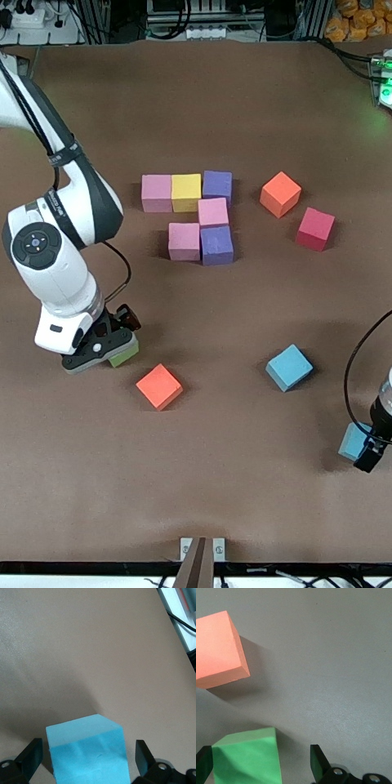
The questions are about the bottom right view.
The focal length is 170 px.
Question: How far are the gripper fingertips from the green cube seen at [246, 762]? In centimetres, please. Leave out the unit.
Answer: 2.4

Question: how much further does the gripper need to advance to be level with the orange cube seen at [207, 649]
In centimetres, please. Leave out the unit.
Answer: 0.9

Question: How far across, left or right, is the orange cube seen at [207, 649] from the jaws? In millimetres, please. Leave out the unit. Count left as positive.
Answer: +53

